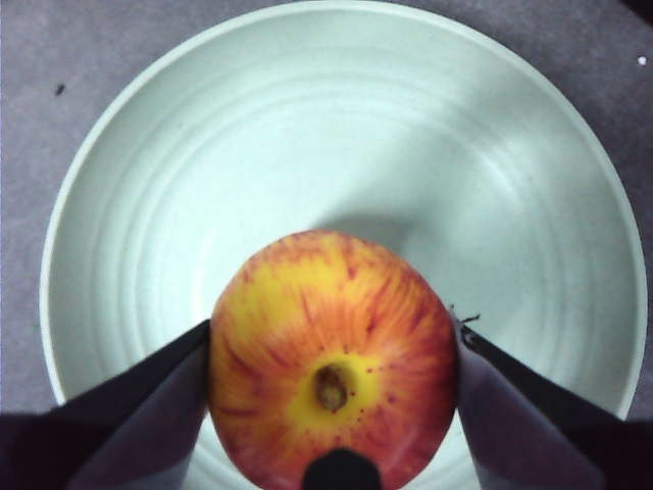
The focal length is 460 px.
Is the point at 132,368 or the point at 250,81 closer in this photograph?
the point at 132,368

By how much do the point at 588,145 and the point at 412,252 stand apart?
0.220ft

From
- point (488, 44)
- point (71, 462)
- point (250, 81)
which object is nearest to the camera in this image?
point (71, 462)

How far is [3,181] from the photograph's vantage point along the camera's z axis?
0.594 feet

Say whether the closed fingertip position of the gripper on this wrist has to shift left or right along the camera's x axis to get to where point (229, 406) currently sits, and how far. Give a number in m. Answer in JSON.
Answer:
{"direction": "left", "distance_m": 0.024}

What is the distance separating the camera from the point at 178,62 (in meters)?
0.153

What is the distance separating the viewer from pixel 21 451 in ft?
0.182

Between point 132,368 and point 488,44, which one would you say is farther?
point 488,44

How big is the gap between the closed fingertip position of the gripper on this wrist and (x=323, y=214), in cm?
5.4

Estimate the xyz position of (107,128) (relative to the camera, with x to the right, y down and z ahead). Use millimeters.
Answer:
(-76, -39, 155)

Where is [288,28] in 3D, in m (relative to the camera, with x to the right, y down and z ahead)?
(-0.015, -0.071, 0.153)

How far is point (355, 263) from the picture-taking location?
108 mm

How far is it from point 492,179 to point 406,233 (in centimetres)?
3.6

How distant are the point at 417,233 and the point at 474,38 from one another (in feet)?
0.221

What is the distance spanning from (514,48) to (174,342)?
0.503 ft

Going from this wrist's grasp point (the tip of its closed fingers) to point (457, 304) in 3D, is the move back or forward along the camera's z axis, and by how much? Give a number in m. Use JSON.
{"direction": "forward", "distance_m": 0.035}

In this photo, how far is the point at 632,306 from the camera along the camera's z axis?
0.148 m

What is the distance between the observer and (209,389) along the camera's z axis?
11.1 cm

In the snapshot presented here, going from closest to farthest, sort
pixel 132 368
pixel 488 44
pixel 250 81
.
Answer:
pixel 132 368 < pixel 488 44 < pixel 250 81

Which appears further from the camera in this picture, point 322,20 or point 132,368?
point 322,20

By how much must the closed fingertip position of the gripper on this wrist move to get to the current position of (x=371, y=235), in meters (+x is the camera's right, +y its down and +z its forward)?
(0.014, -0.029, 0.039)

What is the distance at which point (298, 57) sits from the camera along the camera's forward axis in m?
0.164

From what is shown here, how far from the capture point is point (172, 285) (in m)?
0.173

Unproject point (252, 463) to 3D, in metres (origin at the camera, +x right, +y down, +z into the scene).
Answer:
(-0.019, 0.050, 0.105)

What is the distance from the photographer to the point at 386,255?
116 mm

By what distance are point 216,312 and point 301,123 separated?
88 millimetres

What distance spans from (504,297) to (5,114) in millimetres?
203
